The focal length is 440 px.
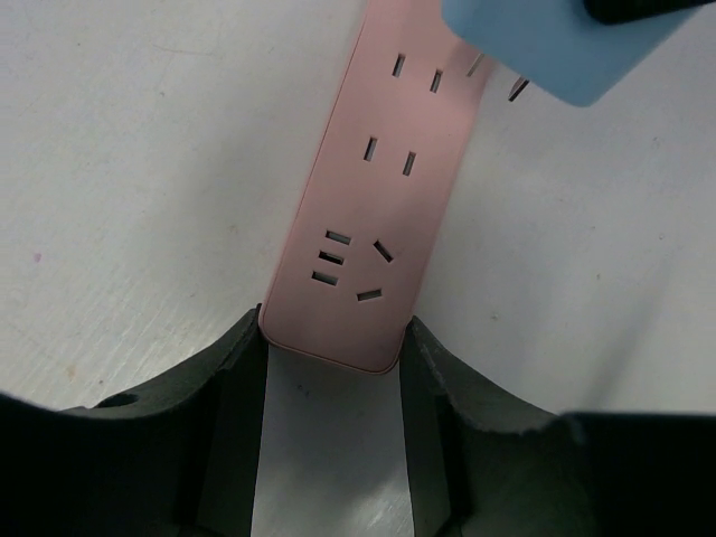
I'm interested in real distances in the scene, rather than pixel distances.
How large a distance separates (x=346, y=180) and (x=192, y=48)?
88 millimetres

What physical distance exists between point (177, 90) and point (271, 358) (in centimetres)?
10.5

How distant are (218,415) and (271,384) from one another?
2.74 inches

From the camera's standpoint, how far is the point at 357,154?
0.13 meters

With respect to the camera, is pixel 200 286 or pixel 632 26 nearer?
pixel 632 26

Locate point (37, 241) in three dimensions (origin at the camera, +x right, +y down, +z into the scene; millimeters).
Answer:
(-111, -11, 151)

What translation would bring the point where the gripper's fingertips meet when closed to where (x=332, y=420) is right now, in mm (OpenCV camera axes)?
(-2, 35, 4)

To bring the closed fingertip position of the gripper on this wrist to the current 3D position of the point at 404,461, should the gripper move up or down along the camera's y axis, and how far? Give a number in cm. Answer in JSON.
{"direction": "down", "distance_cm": 5.0}

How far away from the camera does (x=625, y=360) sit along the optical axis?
16.6 cm

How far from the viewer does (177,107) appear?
0.16 meters

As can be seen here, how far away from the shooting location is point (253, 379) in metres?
0.11

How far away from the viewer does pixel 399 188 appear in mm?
133

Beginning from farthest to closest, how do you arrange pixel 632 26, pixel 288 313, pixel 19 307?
pixel 19 307 → pixel 288 313 → pixel 632 26

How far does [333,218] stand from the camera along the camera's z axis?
13.0 cm

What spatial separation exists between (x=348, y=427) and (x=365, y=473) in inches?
0.66

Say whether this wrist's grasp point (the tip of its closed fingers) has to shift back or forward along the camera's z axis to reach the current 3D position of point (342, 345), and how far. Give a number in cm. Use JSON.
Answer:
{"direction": "back", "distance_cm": 2.1}

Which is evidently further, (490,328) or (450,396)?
(490,328)

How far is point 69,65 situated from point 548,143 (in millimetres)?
184

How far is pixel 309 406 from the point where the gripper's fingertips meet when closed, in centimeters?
3.2

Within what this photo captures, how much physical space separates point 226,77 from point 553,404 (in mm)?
172

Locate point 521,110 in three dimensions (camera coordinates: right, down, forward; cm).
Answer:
(6.6, -6.4, 17.3)

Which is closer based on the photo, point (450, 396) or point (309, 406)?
point (450, 396)

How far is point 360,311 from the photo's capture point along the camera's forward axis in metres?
0.13

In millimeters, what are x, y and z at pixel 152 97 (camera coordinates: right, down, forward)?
(-75, -64, 160)

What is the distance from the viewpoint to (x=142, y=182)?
0.514 feet

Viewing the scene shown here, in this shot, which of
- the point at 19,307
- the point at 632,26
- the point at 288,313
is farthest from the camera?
the point at 19,307

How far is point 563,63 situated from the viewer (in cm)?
8.8
